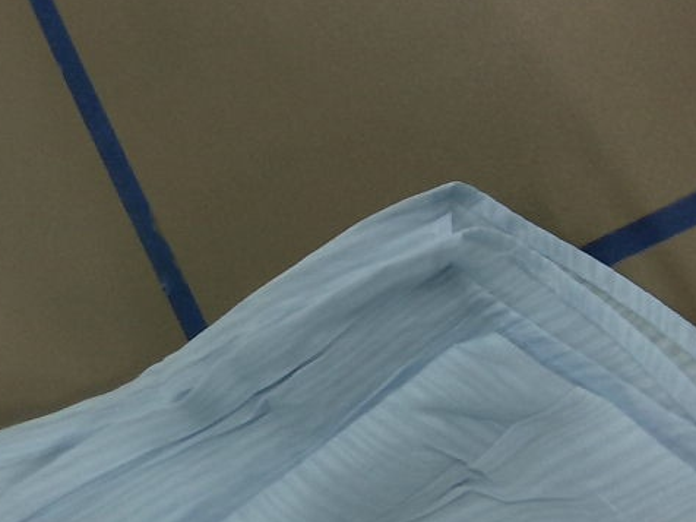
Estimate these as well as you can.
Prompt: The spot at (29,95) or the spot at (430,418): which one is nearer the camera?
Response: the spot at (430,418)

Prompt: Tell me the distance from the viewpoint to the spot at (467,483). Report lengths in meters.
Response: 0.233 meters

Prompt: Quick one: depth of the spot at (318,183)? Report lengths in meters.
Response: 0.247 meters

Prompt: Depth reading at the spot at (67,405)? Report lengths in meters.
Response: 0.270 meters

